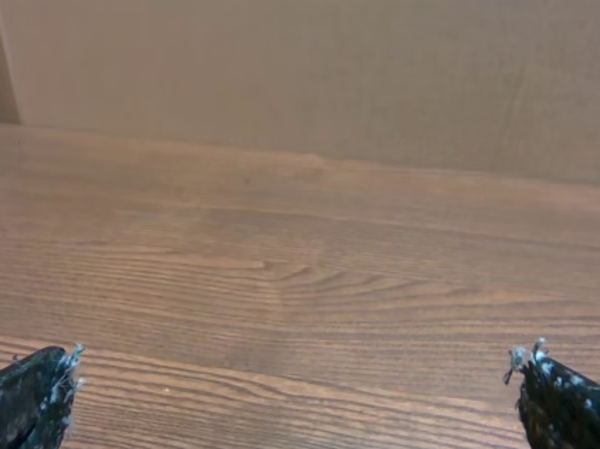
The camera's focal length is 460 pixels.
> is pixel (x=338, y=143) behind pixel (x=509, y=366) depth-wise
yes
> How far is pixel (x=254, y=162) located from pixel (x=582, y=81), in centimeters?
40 cm
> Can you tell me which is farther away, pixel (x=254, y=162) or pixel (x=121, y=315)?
pixel (x=254, y=162)
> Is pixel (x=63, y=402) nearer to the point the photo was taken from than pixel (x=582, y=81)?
yes
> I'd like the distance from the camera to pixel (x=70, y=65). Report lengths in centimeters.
61 cm
